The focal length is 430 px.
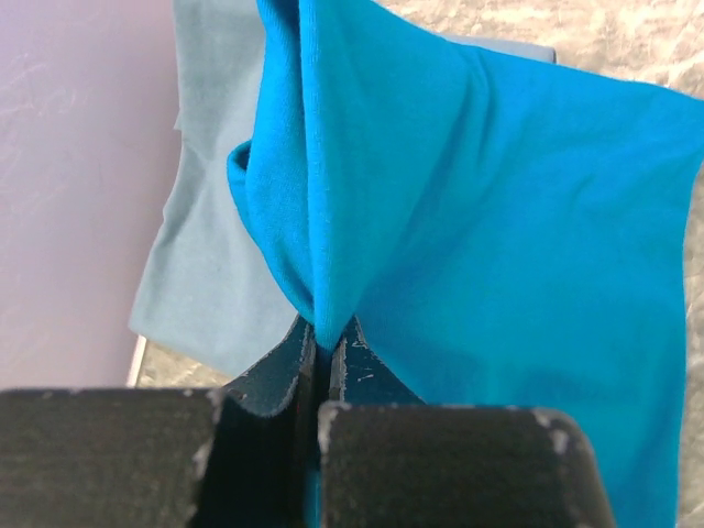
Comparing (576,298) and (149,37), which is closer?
(576,298)

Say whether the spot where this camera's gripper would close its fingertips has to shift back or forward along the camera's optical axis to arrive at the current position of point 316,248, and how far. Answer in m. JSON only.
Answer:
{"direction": "back", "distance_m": 0.031}

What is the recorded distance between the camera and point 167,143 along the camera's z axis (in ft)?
1.313

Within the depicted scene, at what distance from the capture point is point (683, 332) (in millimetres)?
213

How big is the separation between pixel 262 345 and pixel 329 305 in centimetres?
18.4

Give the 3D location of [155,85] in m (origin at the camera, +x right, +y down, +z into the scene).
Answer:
(-0.172, -0.160, 0.377)

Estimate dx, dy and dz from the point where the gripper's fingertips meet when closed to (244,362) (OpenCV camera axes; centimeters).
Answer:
(-6.7, 4.8, 14.6)

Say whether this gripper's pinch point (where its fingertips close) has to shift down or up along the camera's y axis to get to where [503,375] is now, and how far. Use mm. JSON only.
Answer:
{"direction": "down", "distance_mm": 38}

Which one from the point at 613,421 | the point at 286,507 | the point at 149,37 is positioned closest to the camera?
the point at 286,507

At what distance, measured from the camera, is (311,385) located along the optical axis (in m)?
0.082

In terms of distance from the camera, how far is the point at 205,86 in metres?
0.327

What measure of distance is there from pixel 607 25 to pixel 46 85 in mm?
373

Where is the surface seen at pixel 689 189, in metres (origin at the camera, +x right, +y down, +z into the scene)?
(0.174, -0.040, 0.218)

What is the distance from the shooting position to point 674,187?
0.720 ft

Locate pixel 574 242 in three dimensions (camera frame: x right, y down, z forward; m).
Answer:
(0.119, -0.013, 0.226)

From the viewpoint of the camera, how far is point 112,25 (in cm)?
33.4

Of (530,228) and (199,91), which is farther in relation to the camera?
(199,91)

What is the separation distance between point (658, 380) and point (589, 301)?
0.164 feet

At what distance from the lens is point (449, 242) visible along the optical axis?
8.79 inches

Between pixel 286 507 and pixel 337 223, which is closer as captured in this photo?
pixel 286 507

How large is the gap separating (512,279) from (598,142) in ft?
0.291

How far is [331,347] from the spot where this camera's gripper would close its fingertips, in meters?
0.042

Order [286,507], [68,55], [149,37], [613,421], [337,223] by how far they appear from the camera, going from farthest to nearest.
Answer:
[149,37] → [68,55] → [613,421] → [337,223] → [286,507]

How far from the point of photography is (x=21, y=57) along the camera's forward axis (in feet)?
0.949

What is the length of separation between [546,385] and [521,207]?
0.094m

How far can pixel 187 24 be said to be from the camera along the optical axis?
11.96 inches

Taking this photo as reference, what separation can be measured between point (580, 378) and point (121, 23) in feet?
1.344
